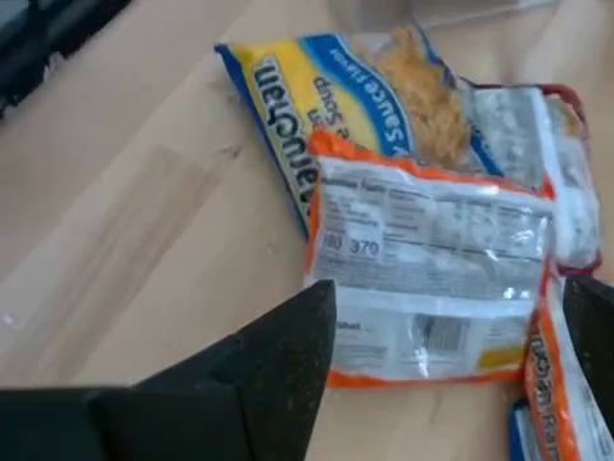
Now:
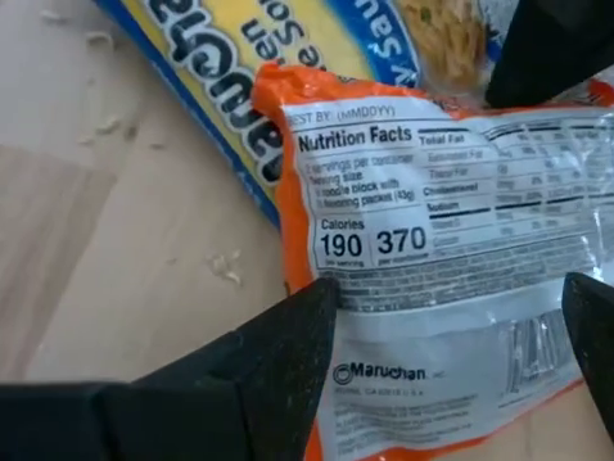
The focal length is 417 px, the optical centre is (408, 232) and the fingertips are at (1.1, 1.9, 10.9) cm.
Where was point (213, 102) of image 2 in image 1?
[282, 151]
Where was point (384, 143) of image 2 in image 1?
[368, 191]
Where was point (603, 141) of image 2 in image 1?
[521, 222]
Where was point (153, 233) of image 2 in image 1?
[232, 216]
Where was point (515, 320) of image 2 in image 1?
[418, 314]
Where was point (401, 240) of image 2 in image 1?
[363, 247]
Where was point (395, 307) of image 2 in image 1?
[350, 285]
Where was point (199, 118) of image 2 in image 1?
[273, 158]
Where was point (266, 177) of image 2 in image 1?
[301, 200]
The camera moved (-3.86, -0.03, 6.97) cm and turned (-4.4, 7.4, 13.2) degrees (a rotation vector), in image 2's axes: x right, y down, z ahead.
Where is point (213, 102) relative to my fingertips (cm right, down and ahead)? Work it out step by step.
In image 1: (282, 151)
Lens distortion: small
With the camera's turn undone = (282, 151) rotated by (4.4, -7.4, -13.2) degrees = (198, 152)
Parallax in y = 152 - 102 = 50 px
Pixels from centre = 152 - 232 = -80 px
Depth = (focal length × move down - pixels from centre × move ahead) / parallax = (417 × (-0.03) - (-80) × 6.97) / 50 = (-12.51 - (-557.6)) / 50 = 545.09 / 50 = 10.9 cm
Right of the camera = (x - centre x) × depth / focal length = (213 - 408) × 10.9 / 417 = -5.1 cm
Down from the camera = (y - centre y) × depth / focal length = (102 - 232) × 10.9 / 417 = -3.4 cm
Offset = (right, down, depth) - fingertips = (-5.1, -3.4, 10.9) - (1.1, 1.9, 10.9) = (-6.2, -5.3, 0.0) cm
Between the fingers? no
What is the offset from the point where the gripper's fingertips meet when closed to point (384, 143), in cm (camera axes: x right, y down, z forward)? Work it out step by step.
In image 1: (368, 191)
Lens distortion: small
With the camera's turn undone = (368, 191) rotated by (4.4, -7.4, -13.2) degrees = (300, 174)
Parallax in x = 300 - 384 = -84 px
Pixels from centre = 300 - 408 = -108 px
Depth = (focal length × move right - pixels from centre × move ahead) / parallax = (417 × (-3.86) - (-108) × 6.97) / (-84) = (-1609.62 - (-752.76)) / (-84) = -856.86 / (-84) = 10.2 cm
Right of the camera = (x - centre x) × depth / focal length = (384 - 408) × 10.2 / 417 = -0.6 cm
Down from the camera = (y - centre y) × depth / focal length = (143 - 232) × 10.2 / 417 = -2.2 cm
Offset = (right, down, depth) - fingertips = (-0.6, -2.2, 10.2) - (1.1, 1.9, 10.9) = (-1.7, -4.1, -0.7) cm
Between the fingers? no
